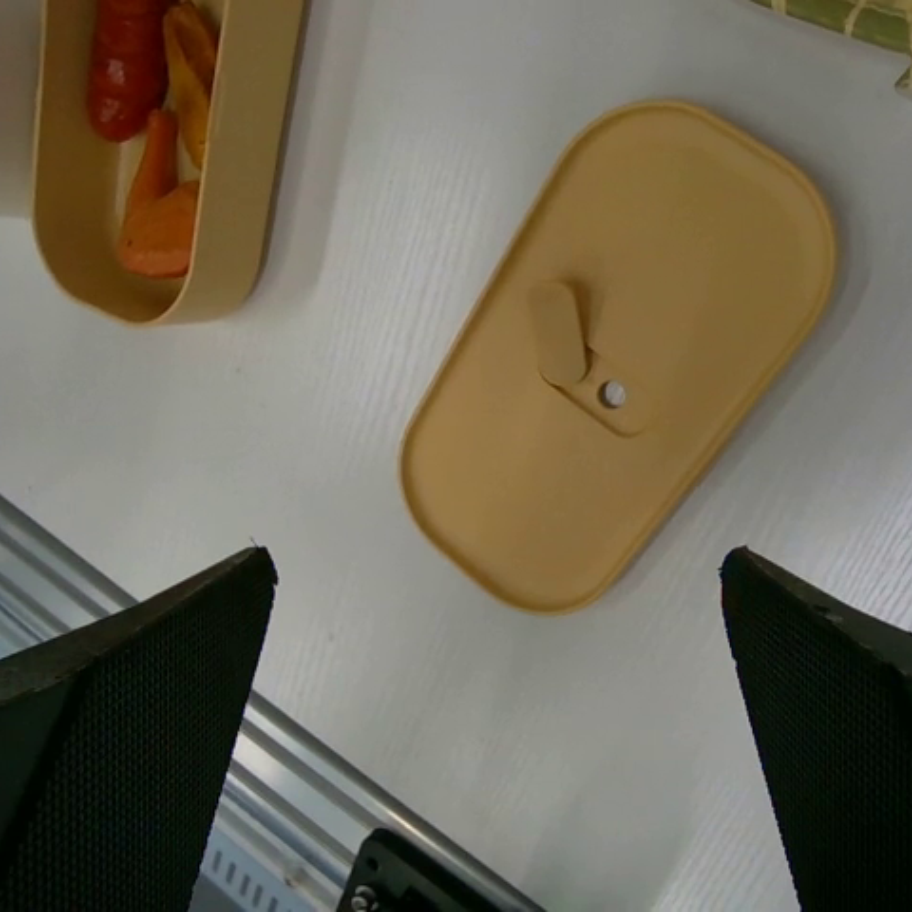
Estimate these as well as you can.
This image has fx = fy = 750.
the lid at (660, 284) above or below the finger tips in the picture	above
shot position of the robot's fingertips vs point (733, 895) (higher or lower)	higher
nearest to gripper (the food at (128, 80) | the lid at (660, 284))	the lid
